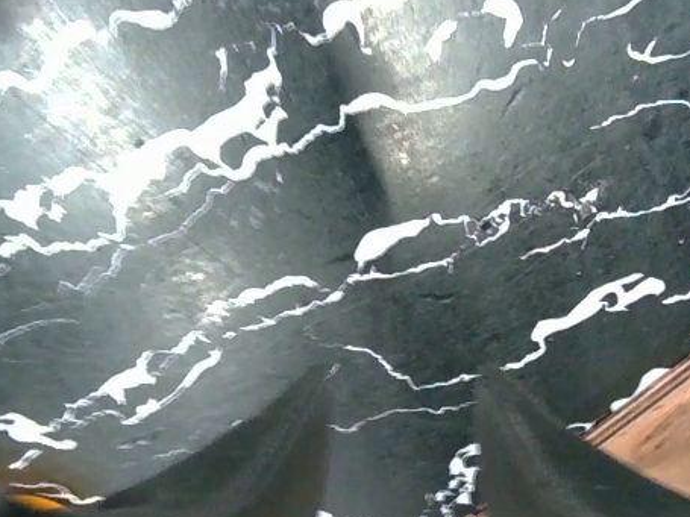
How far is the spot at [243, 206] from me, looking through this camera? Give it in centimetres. It's 21 centimetres away.
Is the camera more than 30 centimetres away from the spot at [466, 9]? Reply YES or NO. NO
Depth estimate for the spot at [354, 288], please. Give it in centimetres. Approximately 22 centimetres.
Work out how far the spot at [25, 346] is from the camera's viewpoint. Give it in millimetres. That's 222 millimetres.
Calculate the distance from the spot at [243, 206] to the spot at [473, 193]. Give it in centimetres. I'd say 7 centimetres.
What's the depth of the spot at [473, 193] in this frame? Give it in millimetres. It's 213 millimetres away.
